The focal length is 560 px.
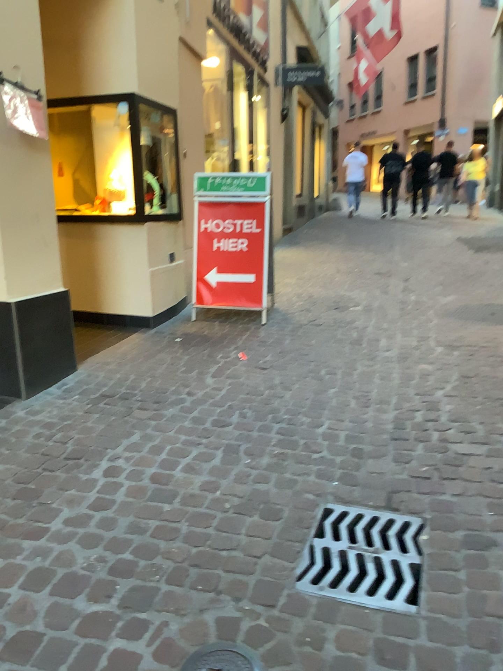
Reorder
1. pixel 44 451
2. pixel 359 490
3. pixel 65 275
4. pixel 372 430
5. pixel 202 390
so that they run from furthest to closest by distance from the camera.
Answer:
pixel 65 275 > pixel 202 390 > pixel 372 430 > pixel 44 451 > pixel 359 490

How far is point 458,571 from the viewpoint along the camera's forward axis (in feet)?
5.52

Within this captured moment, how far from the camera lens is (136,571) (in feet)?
5.57

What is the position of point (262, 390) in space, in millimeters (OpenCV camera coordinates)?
(64, 343, 3059)

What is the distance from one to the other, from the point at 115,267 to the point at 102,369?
124 centimetres

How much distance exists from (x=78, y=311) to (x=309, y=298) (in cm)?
197

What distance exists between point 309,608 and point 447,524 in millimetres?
644

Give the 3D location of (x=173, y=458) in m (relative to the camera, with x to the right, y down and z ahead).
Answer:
(-0.33, 0.55, 2.36)

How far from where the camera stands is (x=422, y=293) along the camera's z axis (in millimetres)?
4965

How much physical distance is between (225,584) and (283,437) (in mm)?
965

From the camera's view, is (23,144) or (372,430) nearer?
(372,430)

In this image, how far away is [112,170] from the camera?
4340mm

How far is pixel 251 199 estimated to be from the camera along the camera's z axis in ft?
14.6

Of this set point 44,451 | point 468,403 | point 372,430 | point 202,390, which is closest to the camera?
point 44,451

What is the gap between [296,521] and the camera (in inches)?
77.2

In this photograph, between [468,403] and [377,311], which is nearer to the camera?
[468,403]

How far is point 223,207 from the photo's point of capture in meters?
4.51

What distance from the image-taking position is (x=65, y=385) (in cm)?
312

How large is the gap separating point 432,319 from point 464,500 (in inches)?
92.8

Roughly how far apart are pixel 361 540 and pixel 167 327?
2.70 m

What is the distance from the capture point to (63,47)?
412cm

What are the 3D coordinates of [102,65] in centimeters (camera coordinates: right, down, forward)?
(-108, -191, 405)
